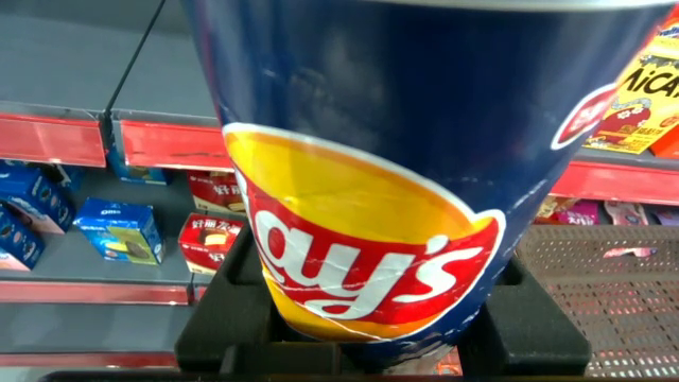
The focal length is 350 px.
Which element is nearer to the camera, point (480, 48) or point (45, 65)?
point (480, 48)

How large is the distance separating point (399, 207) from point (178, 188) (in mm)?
692

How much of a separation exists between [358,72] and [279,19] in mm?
10

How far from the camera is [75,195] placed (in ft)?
2.021

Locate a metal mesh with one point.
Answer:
(605, 264)

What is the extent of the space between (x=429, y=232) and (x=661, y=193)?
49.9 centimetres

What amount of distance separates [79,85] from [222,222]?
0.305 meters

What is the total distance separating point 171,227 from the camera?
627 mm

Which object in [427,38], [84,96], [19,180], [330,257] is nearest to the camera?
[427,38]

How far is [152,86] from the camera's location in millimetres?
292

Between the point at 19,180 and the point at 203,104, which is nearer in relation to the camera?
the point at 203,104

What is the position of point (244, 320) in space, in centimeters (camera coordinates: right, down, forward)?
(-2.0, 2.8, 7.4)

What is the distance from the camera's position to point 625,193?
38.9cm

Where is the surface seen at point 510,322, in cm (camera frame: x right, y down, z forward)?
(3.7, 2.8, 7.3)

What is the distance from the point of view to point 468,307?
0.070 metres

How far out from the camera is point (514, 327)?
71 millimetres

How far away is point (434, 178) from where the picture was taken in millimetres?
46

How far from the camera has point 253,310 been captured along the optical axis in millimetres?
77
